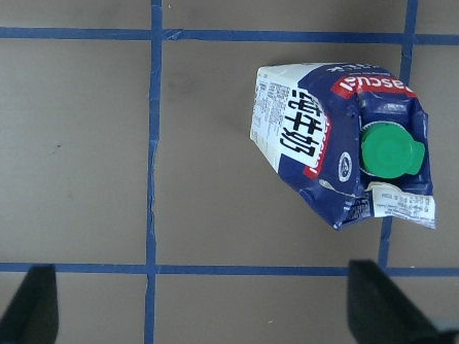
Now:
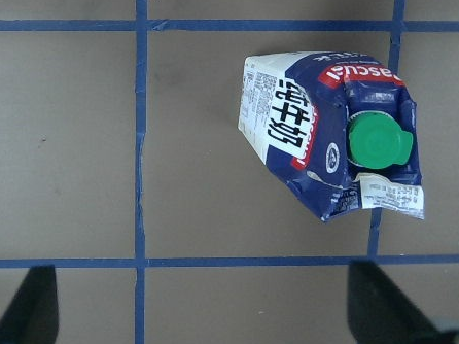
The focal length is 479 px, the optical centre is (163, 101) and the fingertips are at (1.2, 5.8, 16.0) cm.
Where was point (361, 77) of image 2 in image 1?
[374, 88]
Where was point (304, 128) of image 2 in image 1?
[316, 137]
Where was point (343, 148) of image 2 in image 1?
[356, 157]
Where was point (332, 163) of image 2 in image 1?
[345, 172]
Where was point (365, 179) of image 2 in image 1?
[377, 188]
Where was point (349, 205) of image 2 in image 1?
[361, 213]
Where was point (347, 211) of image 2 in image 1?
[359, 219]
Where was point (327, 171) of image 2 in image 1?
[340, 180]
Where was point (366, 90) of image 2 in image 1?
[379, 100]
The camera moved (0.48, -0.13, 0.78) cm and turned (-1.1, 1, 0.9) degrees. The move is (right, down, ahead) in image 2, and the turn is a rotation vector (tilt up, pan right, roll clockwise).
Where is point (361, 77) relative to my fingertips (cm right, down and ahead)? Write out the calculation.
In image 1: (374, 88)
Lens distortion: small
With the camera's turn undone = (374, 88) rotated by (1.1, -1, -0.9) degrees = (364, 76)
Parallax in x = 364 - 361 = 3 px, too small to triangulate
Estimated depth: about 28.0 cm
Right of the camera = (x - centre x) * depth / focal length = (361 - 163) * 28.0 / 479 = 11.6 cm
Down from the camera = (y - centre y) * depth / focal length = (77 - 101) * 28.0 / 479 = -1.4 cm
From the fingertips = (right, down, depth) - fingertips = (11.6, -1.4, 28.0) - (1.2, 5.8, 16.0) = (10.4, -7.2, 12.0) cm
Would closing now pinch that exact spot? no
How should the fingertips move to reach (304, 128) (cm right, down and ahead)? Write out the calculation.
In image 1: (316, 137)
Lens distortion: small
With the camera's turn undone = (316, 137) rotated by (1.1, -1, -0.9) degrees = (307, 125)
Parallax in x = 307 - 304 = 3 px, too small to triangulate
Estimated depth: about 31.4 cm
Right of the camera = (x - centre x) * depth / focal length = (304 - 163) * 31.4 / 479 = 9.2 cm
Down from the camera = (y - centre y) * depth / focal length = (128 - 101) * 31.4 / 479 = 1.8 cm
From the fingertips = (right, down, depth) - fingertips = (9.2, 1.8, 31.4) - (1.2, 5.8, 16.0) = (8.0, -4.0, 15.4) cm
Would closing now pinch that exact spot? no
